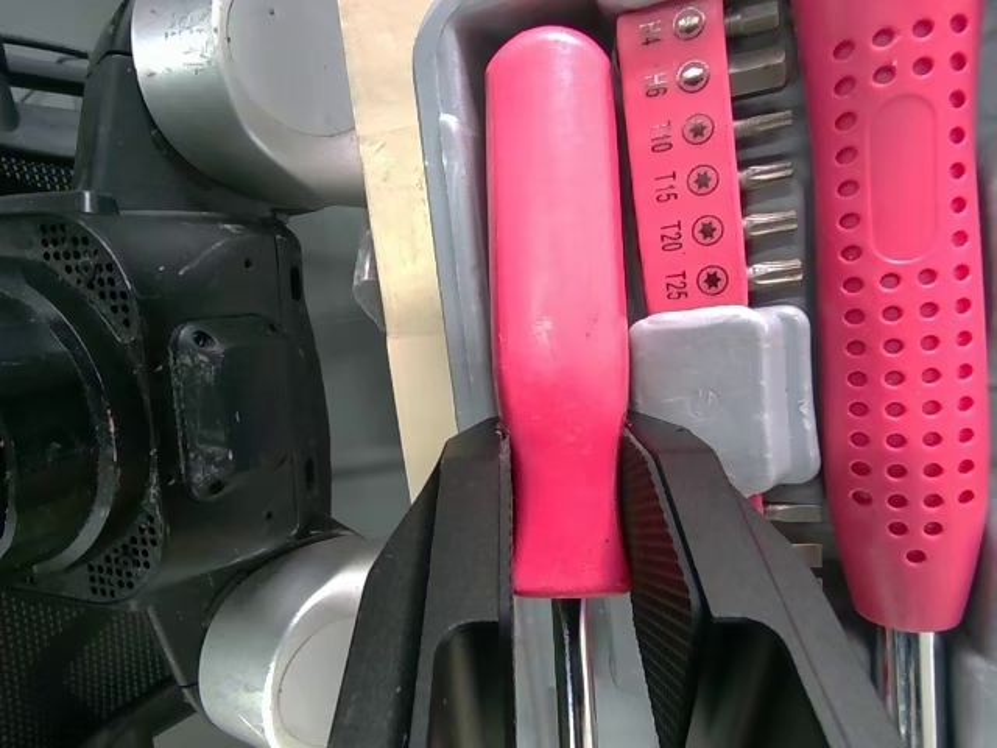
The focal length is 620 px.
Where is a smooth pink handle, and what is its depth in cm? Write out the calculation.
Pixel: (552, 234)
Endpoints: (493, 314), (625, 309)
Span in the image = sqrt((625 - 493)^2 + (314 - 309)^2) = 132 px
Physical span: about 2.0 cm
Distance = focal length * physical span / span in the image = 620 * 2.0 / 132 = 9.4 cm
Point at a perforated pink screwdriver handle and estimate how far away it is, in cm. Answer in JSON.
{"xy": [896, 314], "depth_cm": 9.3}
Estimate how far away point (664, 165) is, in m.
0.10
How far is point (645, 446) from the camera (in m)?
0.08
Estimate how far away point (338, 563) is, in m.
0.27
